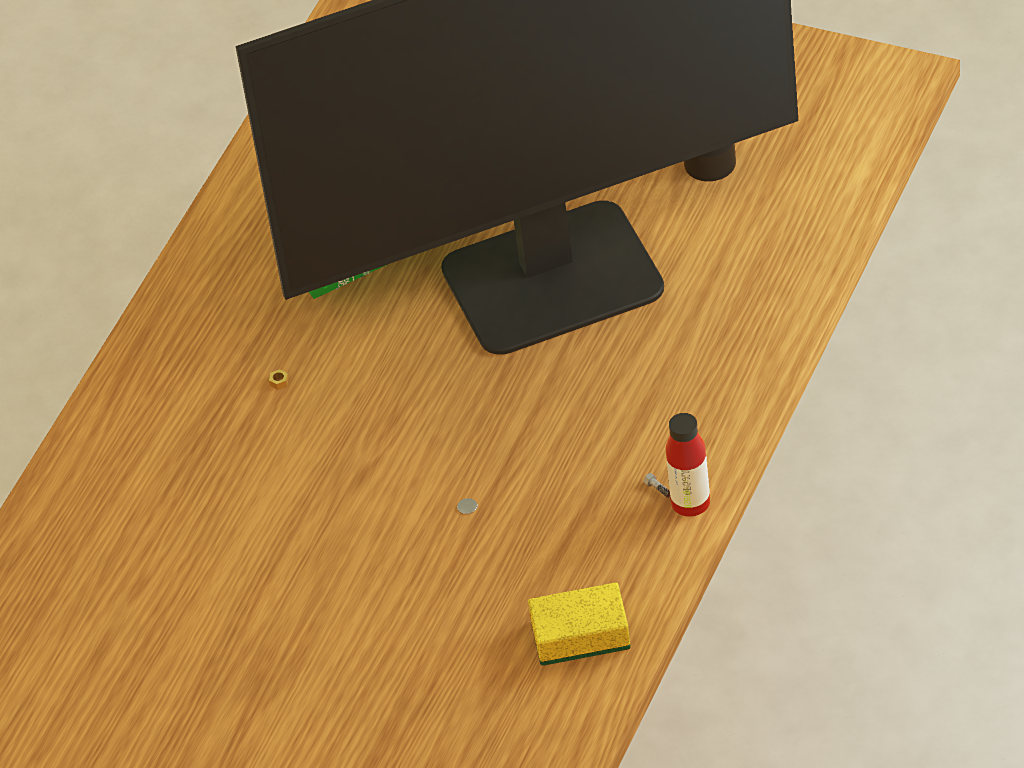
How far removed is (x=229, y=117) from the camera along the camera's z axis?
6.32 m

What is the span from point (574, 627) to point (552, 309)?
483mm

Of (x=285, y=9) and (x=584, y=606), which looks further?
(x=285, y=9)

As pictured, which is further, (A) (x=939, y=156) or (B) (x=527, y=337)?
(A) (x=939, y=156)

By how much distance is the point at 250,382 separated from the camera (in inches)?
199.21

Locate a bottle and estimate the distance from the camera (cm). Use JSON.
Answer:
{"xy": [687, 466], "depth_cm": 480.9}

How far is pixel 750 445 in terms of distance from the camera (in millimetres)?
4929

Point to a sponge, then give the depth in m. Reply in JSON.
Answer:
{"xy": [579, 624], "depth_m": 4.734}

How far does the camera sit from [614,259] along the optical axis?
512.0 cm

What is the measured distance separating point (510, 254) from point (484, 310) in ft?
0.29

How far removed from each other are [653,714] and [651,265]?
695 millimetres

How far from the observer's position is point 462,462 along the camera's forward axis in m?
4.95

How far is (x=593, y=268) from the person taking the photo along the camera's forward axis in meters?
5.11

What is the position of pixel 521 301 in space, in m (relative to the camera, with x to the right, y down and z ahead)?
(0.011, -0.092, 5.090)

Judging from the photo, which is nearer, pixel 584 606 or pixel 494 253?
pixel 584 606

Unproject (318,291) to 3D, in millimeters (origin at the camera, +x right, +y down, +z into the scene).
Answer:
(-219, -105, 5131)

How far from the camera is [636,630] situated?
477.2cm

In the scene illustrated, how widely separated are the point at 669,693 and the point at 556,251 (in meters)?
0.72

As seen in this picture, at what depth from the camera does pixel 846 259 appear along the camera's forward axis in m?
5.10
